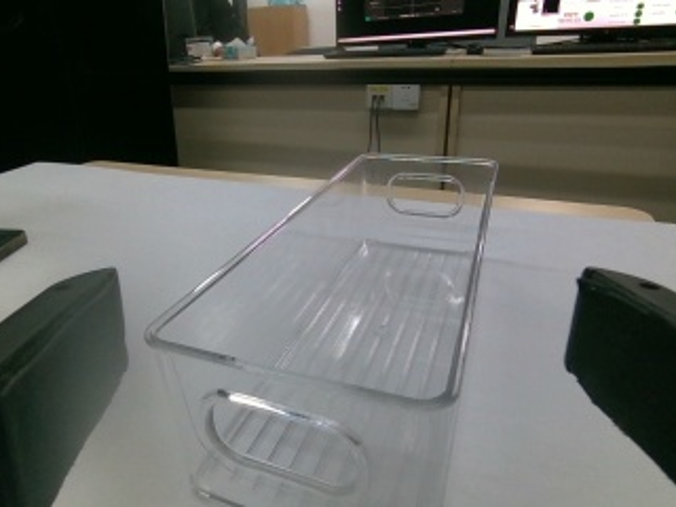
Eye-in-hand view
What's the range from the camera to the spot at pixel (203, 132)?
5.8 feet.

Which is more close to camera, the spot at pixel (347, 322) or the spot at pixel (643, 197)?
The spot at pixel (347, 322).

Tell me the distance from the viewpoint to the spot at pixel (81, 129).
4.8 feet.

From where the camera stands, is the spot at pixel (379, 355) or the spot at pixel (400, 448) closer?
The spot at pixel (400, 448).

In this picture, how far from the camera is the spot at pixel (503, 26)?
5.3 feet.

